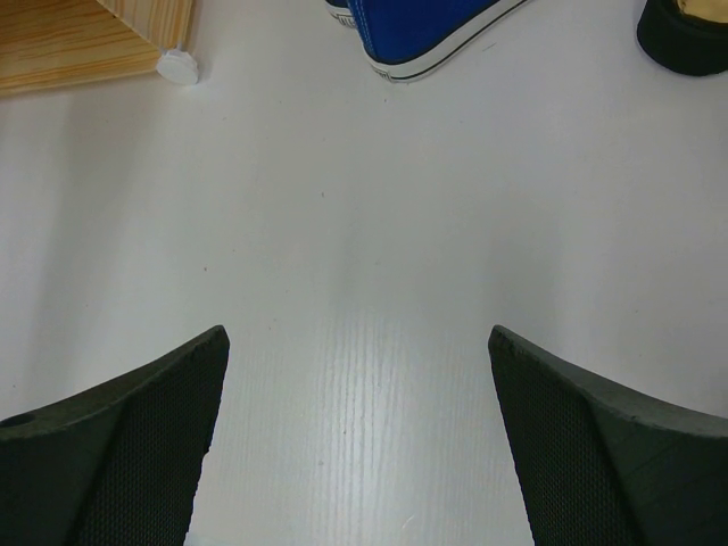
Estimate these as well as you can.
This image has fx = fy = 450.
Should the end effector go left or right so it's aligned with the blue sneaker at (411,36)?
Right
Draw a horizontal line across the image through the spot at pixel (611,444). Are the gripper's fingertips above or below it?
Above
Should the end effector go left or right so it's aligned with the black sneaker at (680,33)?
Right
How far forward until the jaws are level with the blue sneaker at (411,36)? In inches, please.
Approximately 9.5 in
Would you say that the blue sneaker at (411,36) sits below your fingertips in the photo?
No
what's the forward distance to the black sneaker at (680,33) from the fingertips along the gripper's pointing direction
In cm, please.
Approximately 18.6 cm
